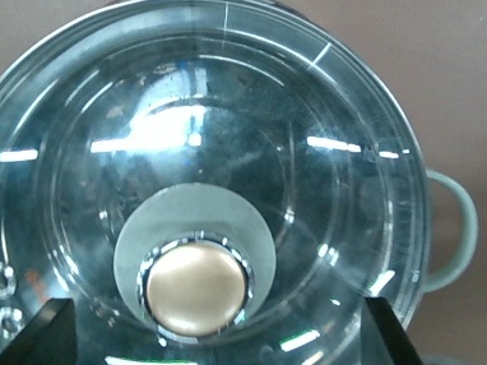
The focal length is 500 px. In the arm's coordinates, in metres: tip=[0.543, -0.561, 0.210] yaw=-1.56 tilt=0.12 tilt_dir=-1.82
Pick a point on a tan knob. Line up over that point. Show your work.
Tan knob: at (196, 281)
Going straight down, the gripper lands at: (214, 270)
Offset right in the picture ~ -0.007 m
Offset up in the picture ~ -0.004 m
Picture right, in the arm's axes = (cos(yaw), sin(yaw)) = (cos(-1.56), sin(-1.56)) = (0.011, -1.000)
Picture up, in the arm's axes = (-sin(yaw), cos(yaw)) = (1.000, 0.011)
Move = offset right * picture right + offset up * picture up = -0.007 * (0.011, -1.000) + (-0.004) * (1.000, 0.011) = (-0.004, 0.007) m
Goal = tip + move = (0.543, -0.561) + (-0.004, 0.007) = (0.539, -0.554) m
Distance to move = sqrt((-0.004)**2 + 0.007**2) = 0.008 m
Lined up before moving (within 0.02 m)? 0.008 < 0.02, so yes
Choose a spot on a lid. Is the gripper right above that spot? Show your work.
Lid: at (188, 166)
Going straight down, the gripper lands at: (214, 270)
Offset right in the picture ~ -0.010 m
Offset up in the picture ~ 0.028 m
Picture right, in the arm's axes = (cos(yaw), sin(yaw)) = (cos(-1.56), sin(-1.56)) = (0.011, -1.000)
Picture up, in the arm's axes = (-sin(yaw), cos(yaw)) = (1.000, 0.011)
Move = offset right * picture right + offset up * picture up = -0.010 * (0.011, -1.000) + 0.028 * (1.000, 0.011) = (0.028, 0.010) m
Goal = tip + move = (0.543, -0.561) + (0.028, 0.010) = (0.571, -0.551) m
Distance to move = sqrt(0.028**2 + 0.010**2) = 0.030 m
Lined up (within 0.02 m)? 0.030 >= 0.02, so no
